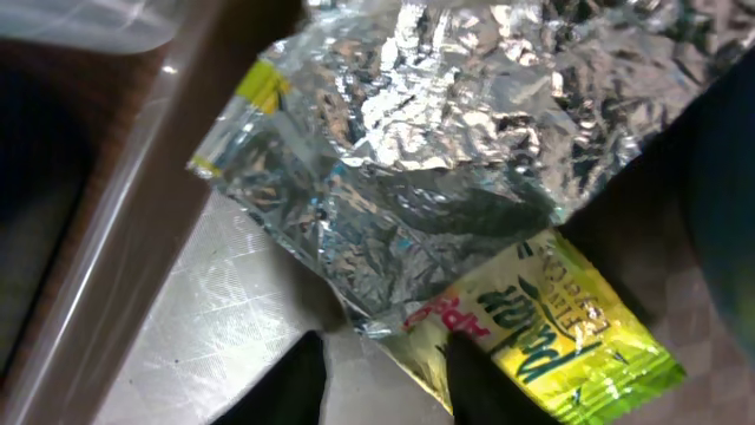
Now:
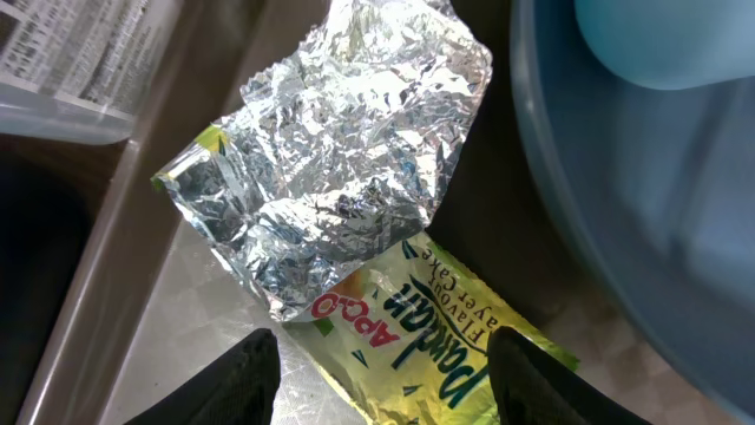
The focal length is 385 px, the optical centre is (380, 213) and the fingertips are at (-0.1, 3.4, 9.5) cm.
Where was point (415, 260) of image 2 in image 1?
[529, 259]
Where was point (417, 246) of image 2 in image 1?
[535, 242]
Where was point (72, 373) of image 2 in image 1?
[77, 347]
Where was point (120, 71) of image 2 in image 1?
out of view
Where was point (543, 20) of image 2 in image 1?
out of view
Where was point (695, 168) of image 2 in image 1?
out of view
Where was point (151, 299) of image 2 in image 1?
[176, 265]
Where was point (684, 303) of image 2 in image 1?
out of view
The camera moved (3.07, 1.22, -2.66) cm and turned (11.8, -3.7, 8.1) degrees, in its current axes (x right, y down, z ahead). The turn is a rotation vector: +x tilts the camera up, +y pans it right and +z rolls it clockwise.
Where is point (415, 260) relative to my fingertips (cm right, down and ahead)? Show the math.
In image 1: (529, 259)
Lens distortion: small
With the camera's turn undone = (529, 259) rotated by (-11.8, 3.7, -8.1) degrees = (577, 320)
Shift in x = 577 - 415 = 162 px
Pixels from centre = 577 - 380 = 197 px
Depth = (focal length * move right - pixels from centre * move ahead) / shift = (385 * 3.07 - 197 * (-2.66)) / 162 = (1181.95 - (-524.02)) / 162 = 1705.97 / 162 = 10.5 cm
Right of the camera = (x - centre x) * depth / focal length = (415 - 380) * 10.5 / 385 = 1.0 cm
Down from the camera = (y - centre y) * depth / focal length = (260 - 213) * 10.5 / 385 = 1.3 cm
Offset = (right, down, depth) - fingertips = (1.0, 1.3, 10.5) - (-0.1, 3.4, 9.5) = (1.1, -2.1, 1.0) cm
Between the fingers? no
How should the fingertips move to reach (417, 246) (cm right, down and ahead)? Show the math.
In image 1: (535, 242)
Lens distortion: small
With the camera's turn undone = (535, 242) rotated by (-11.8, 3.7, -8.1) degrees = (579, 300)
Shift in x = 579 - 417 = 162 px
Pixels from centre = 579 - 380 = 199 px
Depth = (focal length * move right - pixels from centre * move ahead) / shift = (385 * 3.07 - 199 * (-2.66)) / 162 = (1181.95 - (-529.34)) / 162 = 1711.29 / 162 = 10.6 cm
Right of the camera = (x - centre x) * depth / focal length = (417 - 380) * 10.6 / 385 = 1.0 cm
Down from the camera = (y - centre y) * depth / focal length = (246 - 213) * 10.6 / 385 = 0.9 cm
Offset = (right, down, depth) - fingertips = (1.0, 0.9, 10.6) - (-0.1, 3.4, 9.5) = (1.1, -2.5, 1.1) cm
Between the fingers? no
